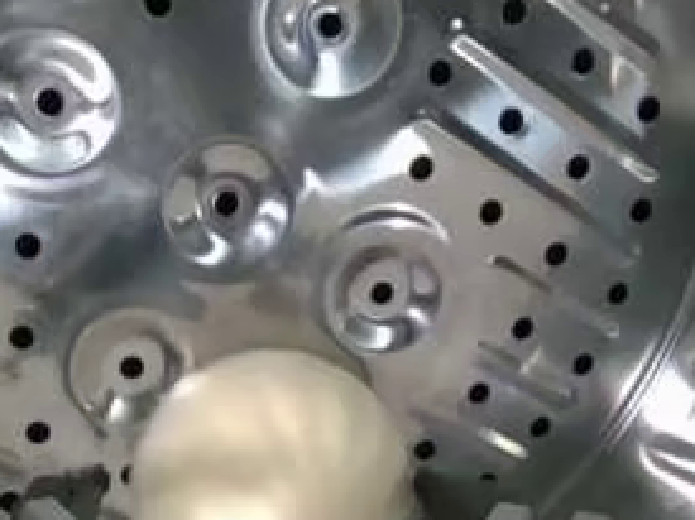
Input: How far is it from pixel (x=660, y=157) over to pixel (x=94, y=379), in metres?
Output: Around 0.165 metres.
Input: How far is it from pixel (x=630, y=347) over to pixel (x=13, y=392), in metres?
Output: Around 0.174 metres.
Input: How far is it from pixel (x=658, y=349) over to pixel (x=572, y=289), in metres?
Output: Around 0.031 metres.
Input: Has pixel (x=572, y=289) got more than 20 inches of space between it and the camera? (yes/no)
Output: no
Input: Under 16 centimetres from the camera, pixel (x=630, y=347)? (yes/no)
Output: no
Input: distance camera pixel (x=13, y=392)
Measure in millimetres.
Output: Its depth is about 215 millimetres.
